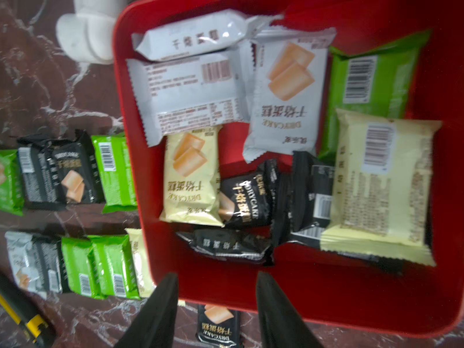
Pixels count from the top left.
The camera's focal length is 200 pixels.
1. From the camera's view, to catch the black packet at (219, 334) before it topples sideways into the bright green packet at (1, 160), put the support on its left or right side?
left
2. To reach the bright green packet at (1, 160) starting at the cream barcode-up packet at (384, 154), which would be the wrong way to move in the image, left or right?
right
3. To push the cream barcode-up packet at (384, 154) off the farther of the photo's left and right edges, which side of it do I poke, left or right?
right
4. Does the black packet at (219, 334) fall short of being as close to the camera as the cream barcode-up packet at (384, 154)?
yes
5. To drag a selection box from the center of the cream barcode-up packet at (384, 154) to the center of the black packet at (219, 334) in top-origin pixel coordinates, would the y displacement be positive or negative?
positive
